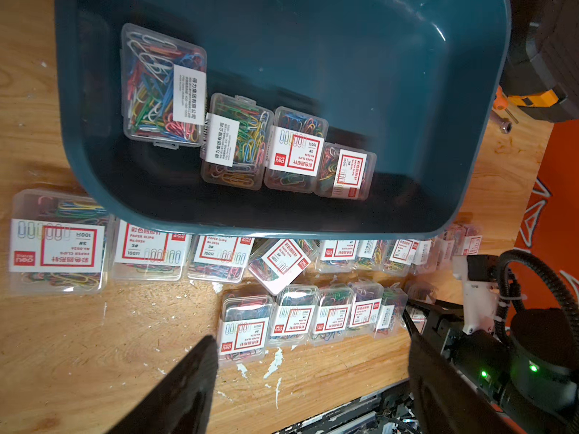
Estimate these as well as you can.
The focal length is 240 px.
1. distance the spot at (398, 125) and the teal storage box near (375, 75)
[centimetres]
About 6.5 cm.
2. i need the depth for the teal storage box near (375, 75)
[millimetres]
About 260 mm.
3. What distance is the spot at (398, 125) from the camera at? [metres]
About 0.289 m.
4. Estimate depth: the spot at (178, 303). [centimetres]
About 25.6 cm.
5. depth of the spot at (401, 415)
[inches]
About 18.5 in.
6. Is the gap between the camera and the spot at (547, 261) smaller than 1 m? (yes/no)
Yes.
